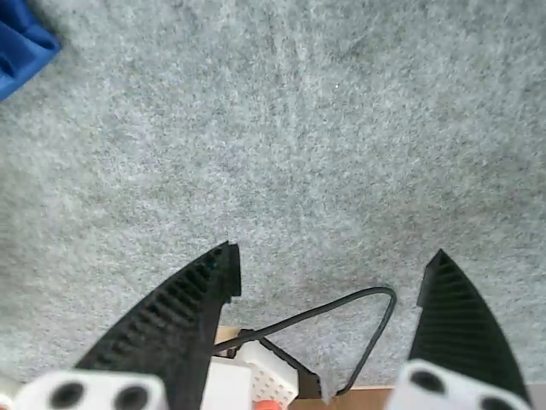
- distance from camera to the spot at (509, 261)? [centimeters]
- 20.7 cm
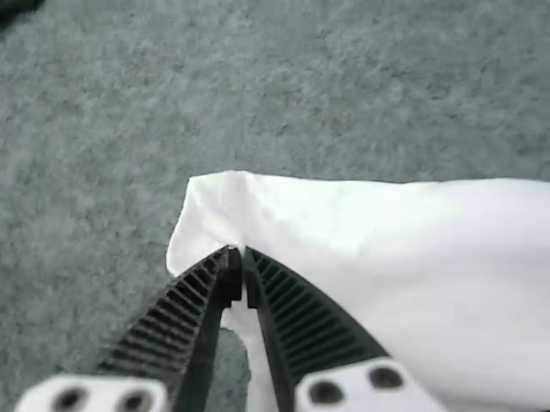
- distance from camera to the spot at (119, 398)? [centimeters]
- 7.1 cm
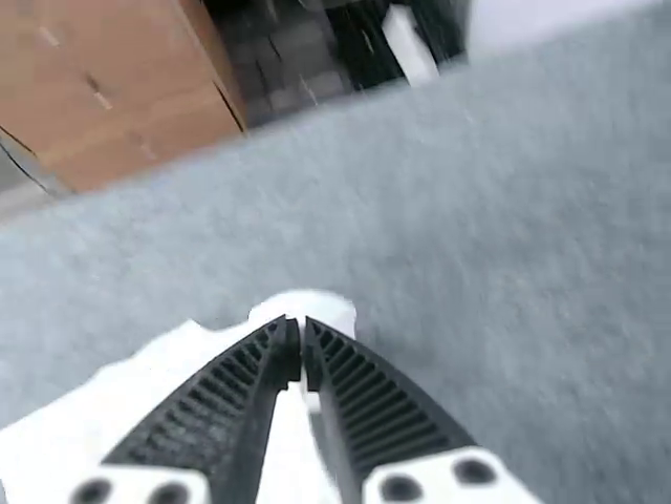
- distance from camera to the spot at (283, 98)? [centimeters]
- 143.2 cm
